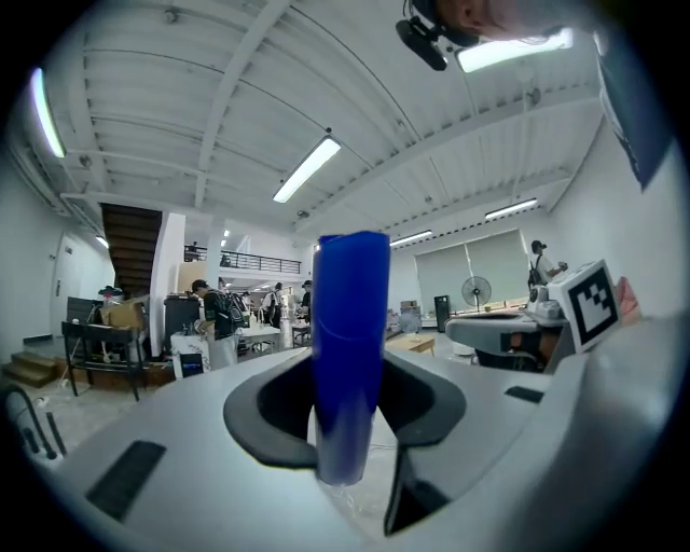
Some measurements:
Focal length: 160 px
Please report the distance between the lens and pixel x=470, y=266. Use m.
That's 3.9 m.

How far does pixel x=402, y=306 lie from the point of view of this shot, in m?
Close to 4.9 m.

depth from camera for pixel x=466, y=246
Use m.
Approximately 4.0 m.

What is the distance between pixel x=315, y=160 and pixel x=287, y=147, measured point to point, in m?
About 0.5 m, straight-line.

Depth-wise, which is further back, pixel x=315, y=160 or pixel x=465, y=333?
Pixel x=315, y=160 is the more distant one.

